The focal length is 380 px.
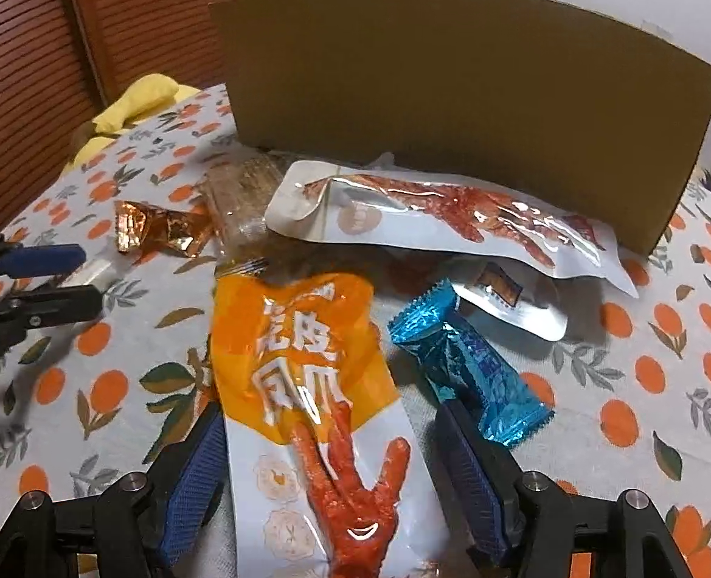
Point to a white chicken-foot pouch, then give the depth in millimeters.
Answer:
[441, 217], 153 millimeters

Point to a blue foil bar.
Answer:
[472, 367]

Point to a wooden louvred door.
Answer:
(9, 28)

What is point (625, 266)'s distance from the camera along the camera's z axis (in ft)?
0.56

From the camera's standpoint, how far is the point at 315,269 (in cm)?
17.4

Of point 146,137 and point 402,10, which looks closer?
point 402,10

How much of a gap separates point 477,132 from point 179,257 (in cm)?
17.5

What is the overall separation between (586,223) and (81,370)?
259 mm

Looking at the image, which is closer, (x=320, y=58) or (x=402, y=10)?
(x=402, y=10)

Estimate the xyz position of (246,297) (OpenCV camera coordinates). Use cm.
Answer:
(-4.2, 0.3, 14.1)

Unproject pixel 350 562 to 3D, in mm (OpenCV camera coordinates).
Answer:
(0, 70, 78)

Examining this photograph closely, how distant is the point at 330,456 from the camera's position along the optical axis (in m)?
0.10

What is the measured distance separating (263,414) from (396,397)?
42mm

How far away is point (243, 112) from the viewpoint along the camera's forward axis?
0.25 meters

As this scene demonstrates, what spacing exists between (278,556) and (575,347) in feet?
0.45

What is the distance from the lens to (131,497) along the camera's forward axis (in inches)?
2.38

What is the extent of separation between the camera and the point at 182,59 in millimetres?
766

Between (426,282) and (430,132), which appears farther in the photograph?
(430,132)

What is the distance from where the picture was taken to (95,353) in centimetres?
14.6

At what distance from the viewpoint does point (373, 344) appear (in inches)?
5.16
